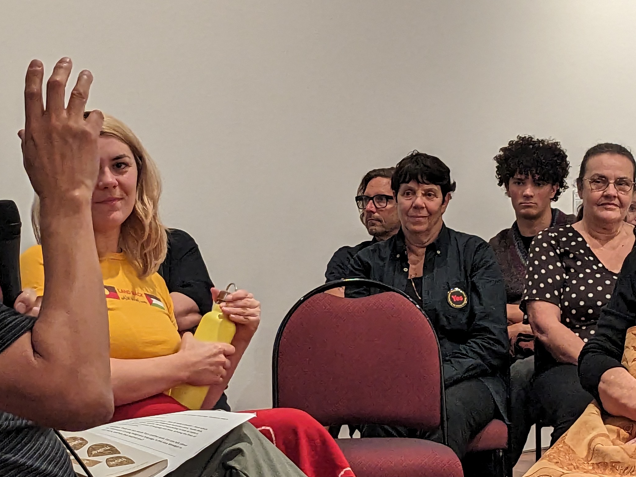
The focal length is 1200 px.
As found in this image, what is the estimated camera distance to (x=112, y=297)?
8.97ft

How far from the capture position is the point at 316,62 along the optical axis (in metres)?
5.46

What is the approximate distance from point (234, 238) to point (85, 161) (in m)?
3.69

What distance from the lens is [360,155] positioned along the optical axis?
5.63m

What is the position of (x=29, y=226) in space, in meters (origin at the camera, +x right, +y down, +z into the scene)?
(-1.07, -0.04, 4.46)

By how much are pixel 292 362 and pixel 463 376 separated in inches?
24.7

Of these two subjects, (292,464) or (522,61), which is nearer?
(292,464)

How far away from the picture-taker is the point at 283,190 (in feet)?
17.5

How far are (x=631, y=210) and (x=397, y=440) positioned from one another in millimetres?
2369

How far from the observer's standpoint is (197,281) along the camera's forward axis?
3463 mm

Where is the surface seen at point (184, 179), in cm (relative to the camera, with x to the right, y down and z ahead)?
(-55, -24, 494)

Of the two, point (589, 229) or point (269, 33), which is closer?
point (589, 229)

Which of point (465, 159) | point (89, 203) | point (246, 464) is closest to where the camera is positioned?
point (89, 203)

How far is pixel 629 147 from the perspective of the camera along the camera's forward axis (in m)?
7.04

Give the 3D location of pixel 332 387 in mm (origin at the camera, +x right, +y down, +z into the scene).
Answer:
(45, 459, 3696)

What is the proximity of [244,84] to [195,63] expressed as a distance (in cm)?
27

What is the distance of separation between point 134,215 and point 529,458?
3720 mm

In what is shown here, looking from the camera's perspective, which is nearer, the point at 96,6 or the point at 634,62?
the point at 96,6

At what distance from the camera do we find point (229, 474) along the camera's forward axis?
1780mm

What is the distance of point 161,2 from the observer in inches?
191

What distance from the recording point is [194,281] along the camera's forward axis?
3.45 m

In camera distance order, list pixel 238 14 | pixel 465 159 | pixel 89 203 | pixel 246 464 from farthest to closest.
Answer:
pixel 465 159
pixel 238 14
pixel 246 464
pixel 89 203

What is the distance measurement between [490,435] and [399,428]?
11.6 inches
